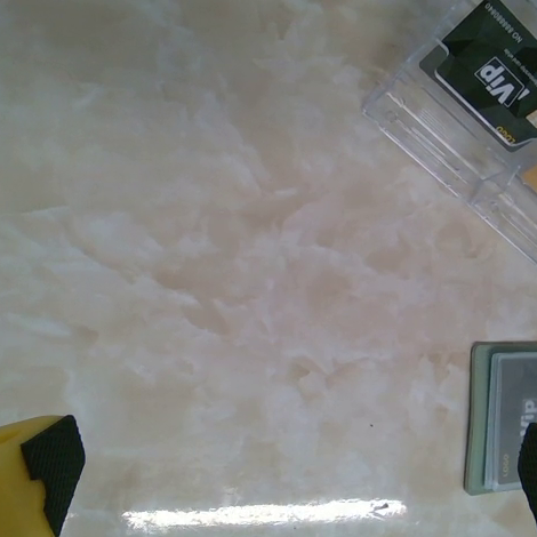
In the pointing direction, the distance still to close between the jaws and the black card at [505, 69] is 8 in.
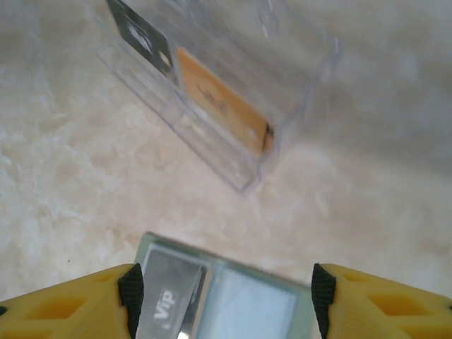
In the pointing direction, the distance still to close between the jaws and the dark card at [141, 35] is 7 in.
